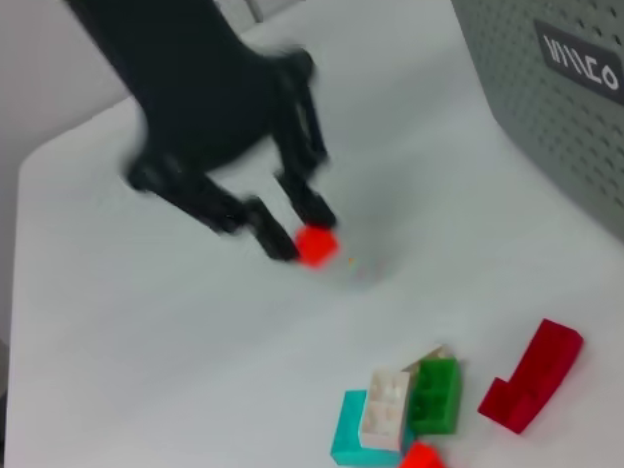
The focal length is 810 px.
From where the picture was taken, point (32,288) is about 55.0 cm away.
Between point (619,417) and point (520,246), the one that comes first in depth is point (619,417).
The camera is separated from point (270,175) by 52.2 cm.
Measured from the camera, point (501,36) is 35.5 cm away.
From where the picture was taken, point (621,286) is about 34.2 cm away.
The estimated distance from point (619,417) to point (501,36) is 16.6 cm.
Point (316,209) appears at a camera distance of 38.0 cm.
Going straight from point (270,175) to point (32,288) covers 18.0 cm.
